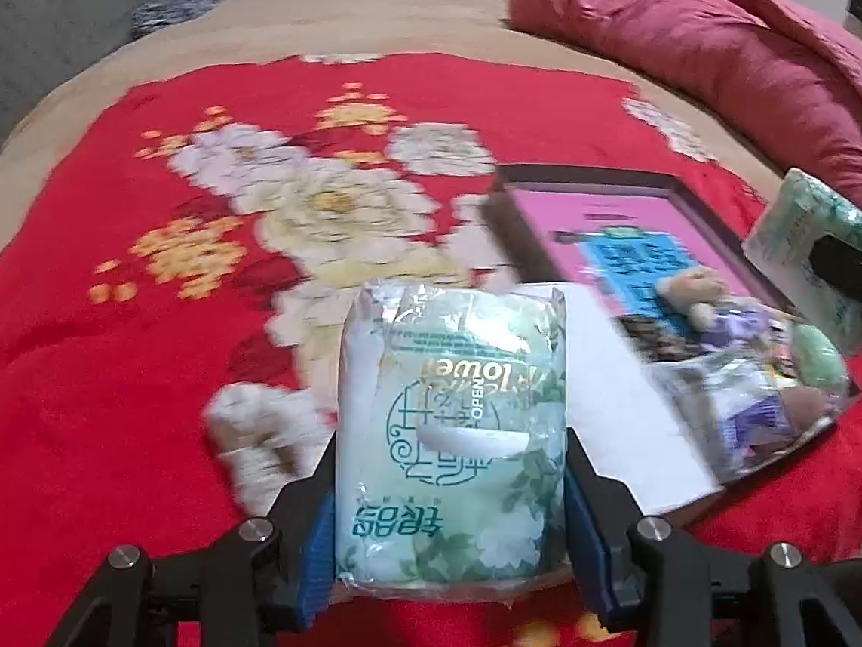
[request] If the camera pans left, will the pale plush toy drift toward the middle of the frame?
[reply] yes
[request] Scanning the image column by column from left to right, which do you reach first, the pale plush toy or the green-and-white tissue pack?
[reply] the pale plush toy
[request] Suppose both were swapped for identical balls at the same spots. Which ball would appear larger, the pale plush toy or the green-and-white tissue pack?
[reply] the green-and-white tissue pack
